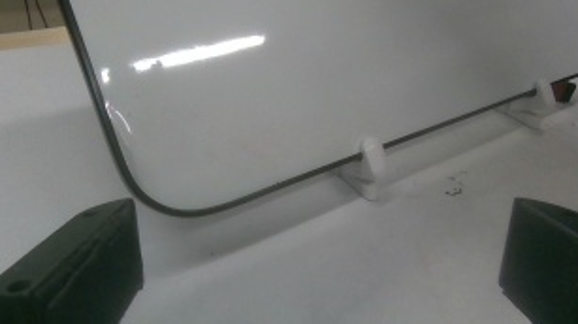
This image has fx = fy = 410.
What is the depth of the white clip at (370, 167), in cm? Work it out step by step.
True size: about 2.8 cm
Edge pixels: (354, 188), (384, 151)
Size in pixels = sqrt((384 - 354)^2 + (188 - 151)^2) = 48 px
Distance = focal length * true size / size in pixels = 410 * 2.8 / 48 = 23.9 cm
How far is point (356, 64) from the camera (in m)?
0.221
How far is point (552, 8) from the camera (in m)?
0.309
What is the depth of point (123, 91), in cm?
16.8
